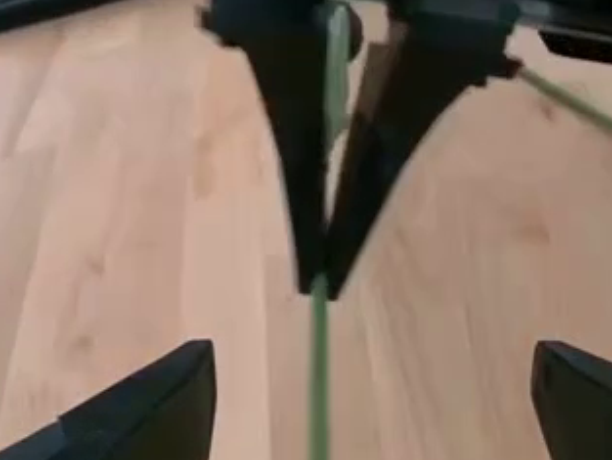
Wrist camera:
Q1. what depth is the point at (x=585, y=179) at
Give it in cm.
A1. Roughly 31.4 cm.

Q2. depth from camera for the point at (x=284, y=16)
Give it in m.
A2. It's 0.138 m away.

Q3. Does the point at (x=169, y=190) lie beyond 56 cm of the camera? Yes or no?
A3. No

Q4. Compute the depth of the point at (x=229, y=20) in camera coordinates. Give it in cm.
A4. Depth: 13.7 cm.

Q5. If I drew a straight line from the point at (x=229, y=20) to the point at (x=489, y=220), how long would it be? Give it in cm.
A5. It's about 21.0 cm.

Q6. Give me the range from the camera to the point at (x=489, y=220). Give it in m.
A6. 0.314 m from the camera.

